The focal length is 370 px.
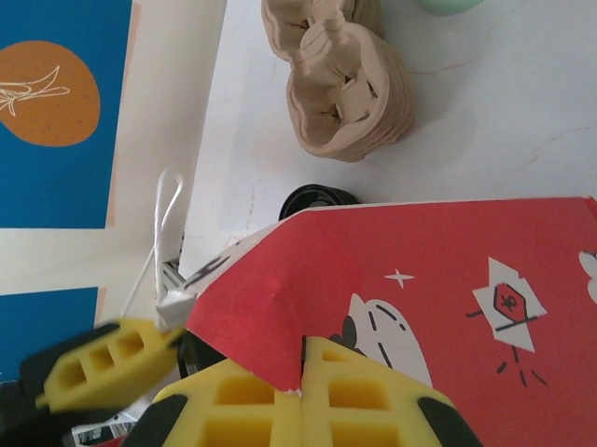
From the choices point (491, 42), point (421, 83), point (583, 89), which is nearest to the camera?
point (583, 89)

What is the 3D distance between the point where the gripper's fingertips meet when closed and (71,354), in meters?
0.11

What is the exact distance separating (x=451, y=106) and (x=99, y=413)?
0.35m

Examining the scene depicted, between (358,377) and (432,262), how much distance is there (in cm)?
10.6

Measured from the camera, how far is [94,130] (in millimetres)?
640

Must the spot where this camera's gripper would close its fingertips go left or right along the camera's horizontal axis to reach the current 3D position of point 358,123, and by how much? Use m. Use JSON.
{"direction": "right", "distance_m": 0.051}

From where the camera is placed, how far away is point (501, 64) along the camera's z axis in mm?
307

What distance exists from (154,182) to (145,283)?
0.746 ft

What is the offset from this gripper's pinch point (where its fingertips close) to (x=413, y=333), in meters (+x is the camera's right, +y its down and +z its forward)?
(0.043, 0.008, 0.045)

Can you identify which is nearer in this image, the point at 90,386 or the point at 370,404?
the point at 370,404

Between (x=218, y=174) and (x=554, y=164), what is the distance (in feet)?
1.62

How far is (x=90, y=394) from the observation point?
5.66 inches

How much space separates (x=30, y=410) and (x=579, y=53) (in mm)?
390

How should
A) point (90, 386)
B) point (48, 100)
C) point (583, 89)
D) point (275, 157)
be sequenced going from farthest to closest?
point (48, 100) > point (275, 157) > point (583, 89) > point (90, 386)

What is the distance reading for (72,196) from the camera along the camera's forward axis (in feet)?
2.13

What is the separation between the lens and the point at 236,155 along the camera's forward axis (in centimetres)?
60.1

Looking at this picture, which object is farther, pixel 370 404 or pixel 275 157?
pixel 275 157

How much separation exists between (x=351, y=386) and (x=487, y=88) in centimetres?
32.5

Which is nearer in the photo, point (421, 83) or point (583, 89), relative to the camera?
point (583, 89)

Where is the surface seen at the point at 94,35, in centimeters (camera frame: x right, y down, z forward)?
(-33.3, -31.0, 59.8)

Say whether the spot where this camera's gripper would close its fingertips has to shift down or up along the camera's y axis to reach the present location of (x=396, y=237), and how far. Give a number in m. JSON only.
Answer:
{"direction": "up", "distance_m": 0.027}

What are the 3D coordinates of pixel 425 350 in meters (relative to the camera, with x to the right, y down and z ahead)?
(0.049, 0.048, 0.138)

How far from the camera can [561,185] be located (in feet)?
0.90

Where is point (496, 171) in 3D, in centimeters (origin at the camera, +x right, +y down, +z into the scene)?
(17.0, -4.4, 30.9)

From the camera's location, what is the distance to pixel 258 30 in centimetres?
56.4

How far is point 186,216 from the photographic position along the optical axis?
0.74m

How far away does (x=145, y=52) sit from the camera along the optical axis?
2.155 feet
